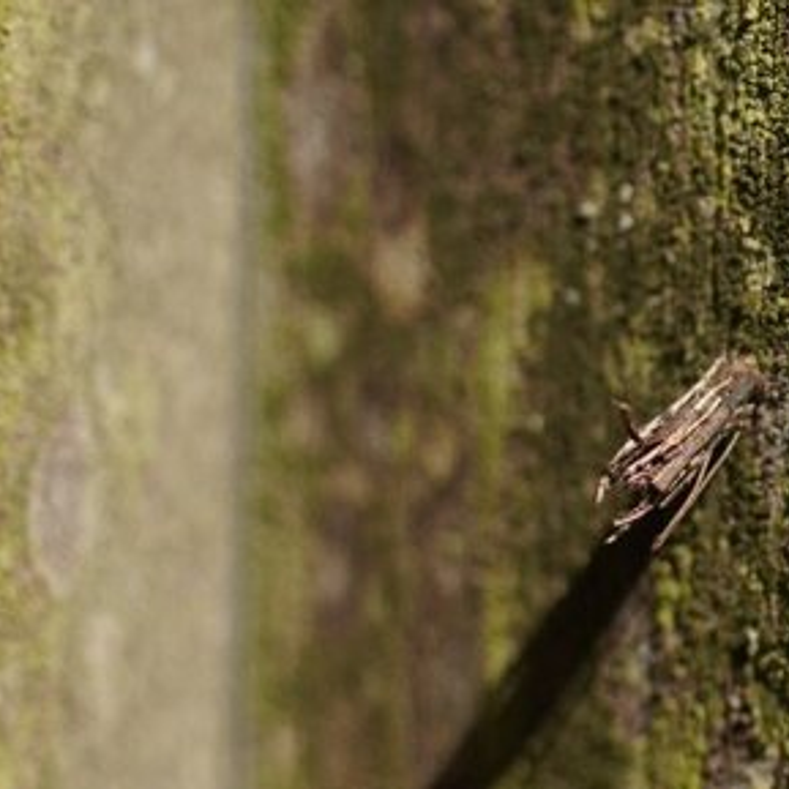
Could you estimate how far the insect case on bark is from the camera?
1. 6 centimetres
2. 11 centimetres
3. 19 centimetres
2
Estimate the actual length of the insect case on bark. No need to be exact.
1 centimetre
